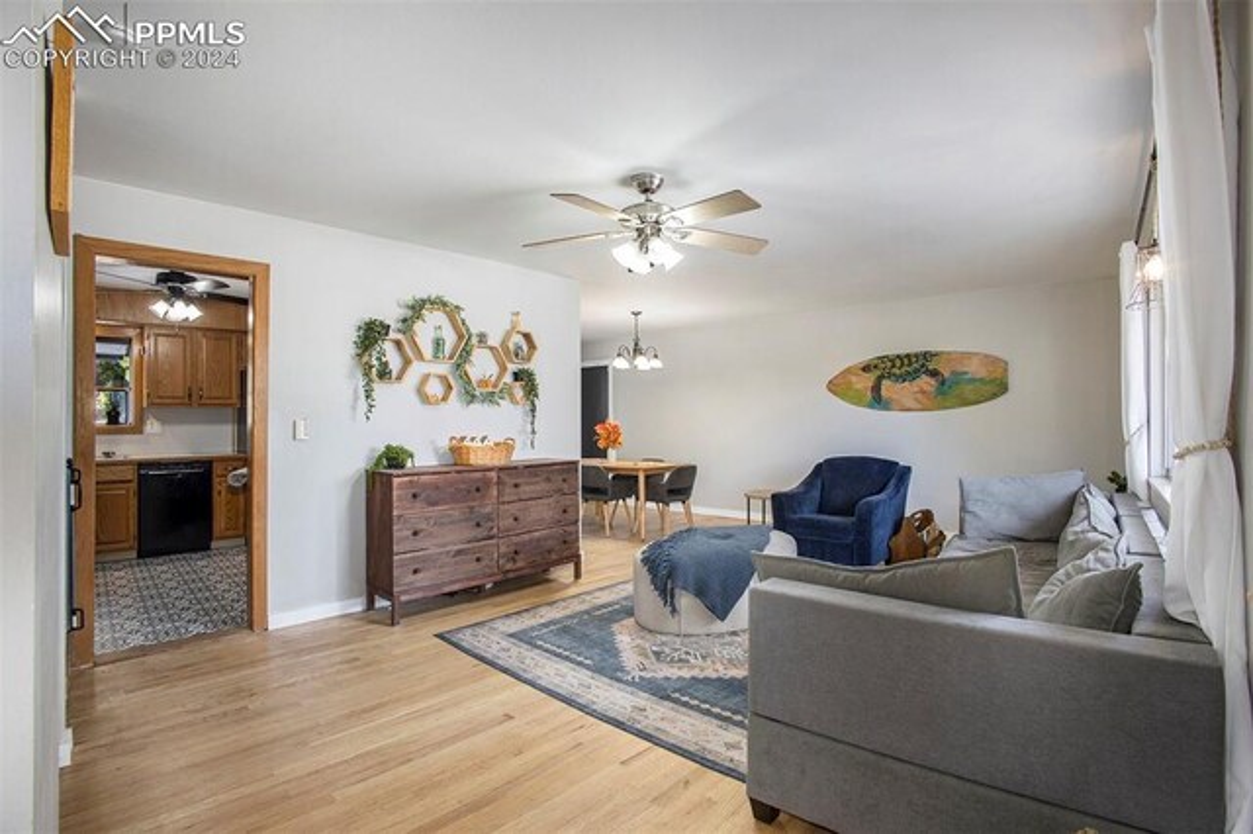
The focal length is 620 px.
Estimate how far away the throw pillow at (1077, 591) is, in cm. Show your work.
Edges: (1031, 604), (1141, 604)
Actual size: about 28.7 cm
Size in the image = 1141 - 1031 = 110 px
Distance from the camera = focal length * actual size / size in the image = 620 * 28.7 / 110 = 161.8 cm
